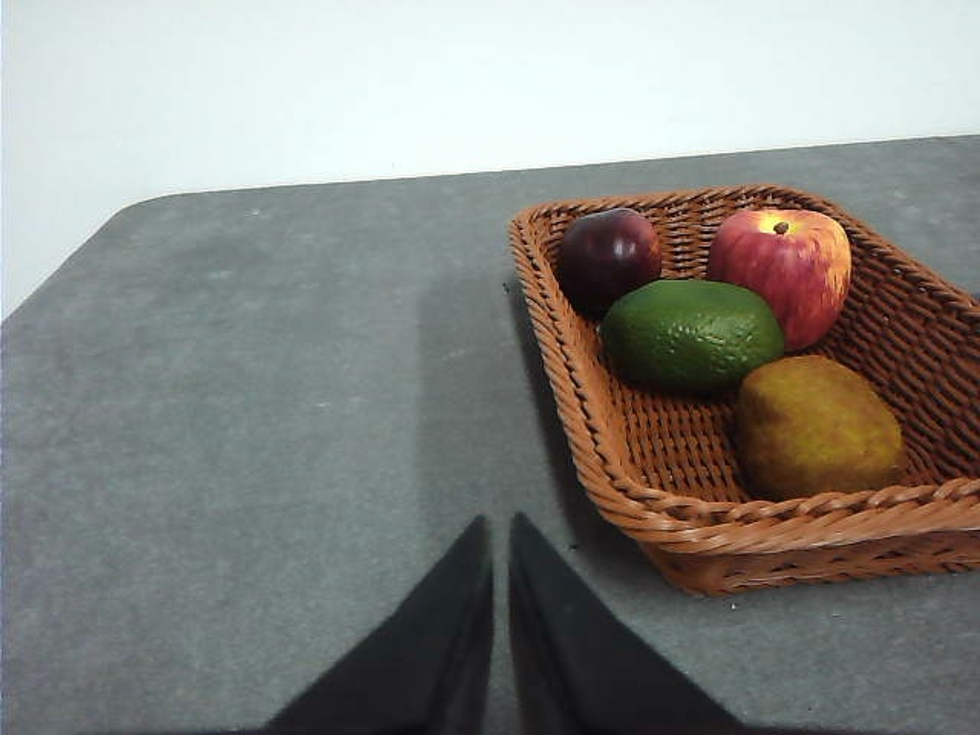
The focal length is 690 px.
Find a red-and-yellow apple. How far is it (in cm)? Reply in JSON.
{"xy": [781, 268], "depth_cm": 33.9}
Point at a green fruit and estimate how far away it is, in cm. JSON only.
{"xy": [692, 331], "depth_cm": 31.5}
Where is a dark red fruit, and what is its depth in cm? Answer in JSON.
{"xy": [608, 256], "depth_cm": 38.6}
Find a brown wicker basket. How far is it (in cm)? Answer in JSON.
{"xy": [720, 539], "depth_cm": 20.3}
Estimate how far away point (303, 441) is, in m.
0.343
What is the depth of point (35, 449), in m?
0.346
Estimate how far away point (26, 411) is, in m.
0.376
